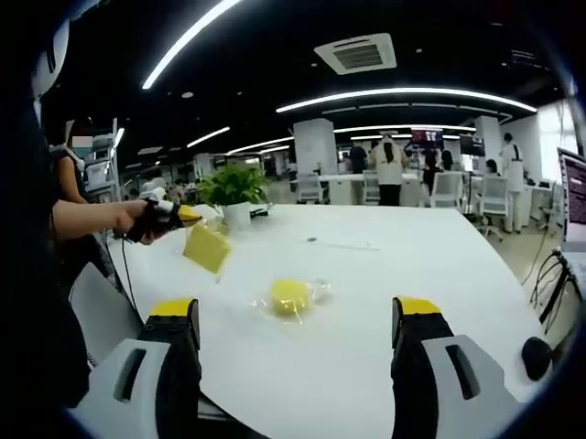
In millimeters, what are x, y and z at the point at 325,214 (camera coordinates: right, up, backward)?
(171, 9, -1052)

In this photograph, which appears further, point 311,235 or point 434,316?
point 311,235

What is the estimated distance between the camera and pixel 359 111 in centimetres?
502.4

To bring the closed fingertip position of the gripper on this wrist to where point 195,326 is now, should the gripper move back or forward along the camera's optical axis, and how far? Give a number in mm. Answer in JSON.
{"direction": "back", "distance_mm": 45}

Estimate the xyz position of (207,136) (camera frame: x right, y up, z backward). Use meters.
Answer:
(-2.531, 2.318, -4.907)

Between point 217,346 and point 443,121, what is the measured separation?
23.178ft

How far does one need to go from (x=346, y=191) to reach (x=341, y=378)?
3132 mm

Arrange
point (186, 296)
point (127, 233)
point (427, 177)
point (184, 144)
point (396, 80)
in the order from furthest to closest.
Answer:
point (184, 144), point (396, 80), point (427, 177), point (186, 296), point (127, 233)

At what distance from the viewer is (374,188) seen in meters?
2.894

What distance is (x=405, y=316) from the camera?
0.077m

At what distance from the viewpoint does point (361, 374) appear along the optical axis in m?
0.190

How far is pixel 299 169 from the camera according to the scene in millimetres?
5574

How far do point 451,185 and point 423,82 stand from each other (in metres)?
2.444

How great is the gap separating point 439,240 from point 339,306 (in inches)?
18.16

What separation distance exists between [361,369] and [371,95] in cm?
523.4

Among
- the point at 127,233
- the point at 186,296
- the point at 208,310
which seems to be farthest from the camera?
the point at 186,296

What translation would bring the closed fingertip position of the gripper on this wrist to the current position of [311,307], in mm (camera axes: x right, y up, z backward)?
(24, -129, -230)

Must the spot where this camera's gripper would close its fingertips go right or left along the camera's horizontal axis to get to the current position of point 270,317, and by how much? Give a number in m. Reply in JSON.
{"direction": "left", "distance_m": 0.058}

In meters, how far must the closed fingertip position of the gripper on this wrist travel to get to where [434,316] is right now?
0.084

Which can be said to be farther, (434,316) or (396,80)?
(396,80)

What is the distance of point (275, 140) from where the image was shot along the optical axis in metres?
5.474

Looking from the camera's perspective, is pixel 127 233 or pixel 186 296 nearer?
pixel 127 233

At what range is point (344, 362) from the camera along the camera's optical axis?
21.7cm

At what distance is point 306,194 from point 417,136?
235.1cm

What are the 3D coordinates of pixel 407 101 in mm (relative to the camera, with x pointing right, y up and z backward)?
(3076, 3121, -3889)

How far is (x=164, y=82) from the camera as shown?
6.920 ft

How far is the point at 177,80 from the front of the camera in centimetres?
218.3
